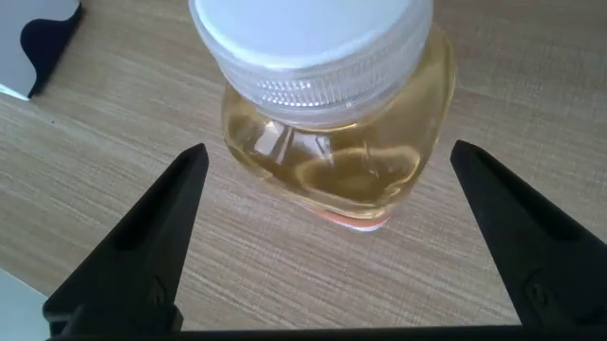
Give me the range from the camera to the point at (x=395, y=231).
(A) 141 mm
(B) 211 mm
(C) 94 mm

(B) 211 mm

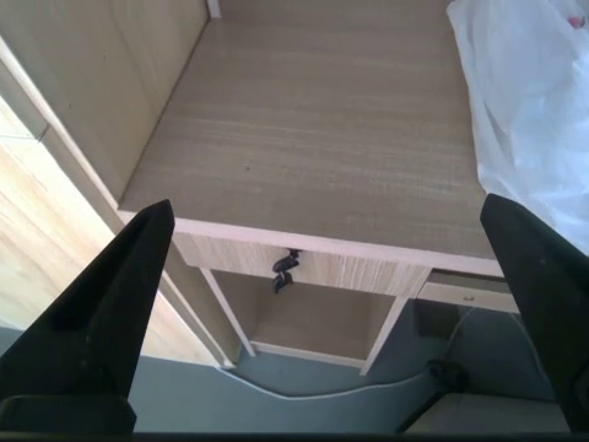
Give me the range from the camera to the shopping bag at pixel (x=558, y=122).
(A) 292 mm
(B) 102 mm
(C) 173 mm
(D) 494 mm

(A) 292 mm

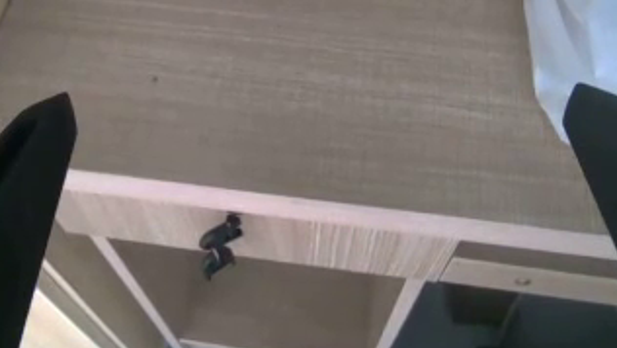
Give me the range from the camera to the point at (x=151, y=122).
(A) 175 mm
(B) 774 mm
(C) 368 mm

(C) 368 mm

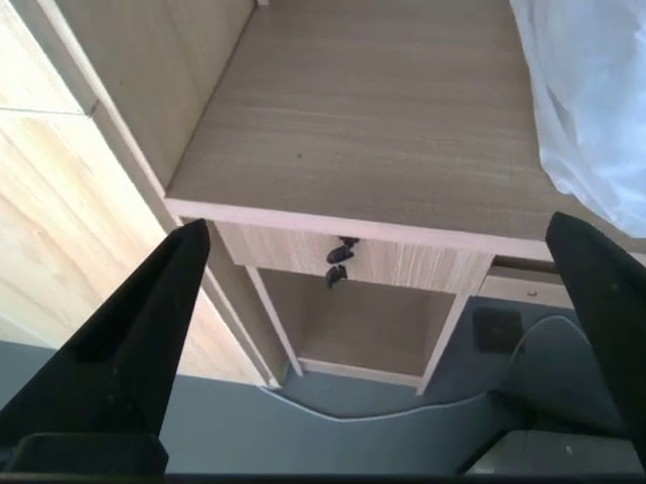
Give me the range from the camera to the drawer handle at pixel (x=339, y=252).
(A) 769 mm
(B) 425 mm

(B) 425 mm

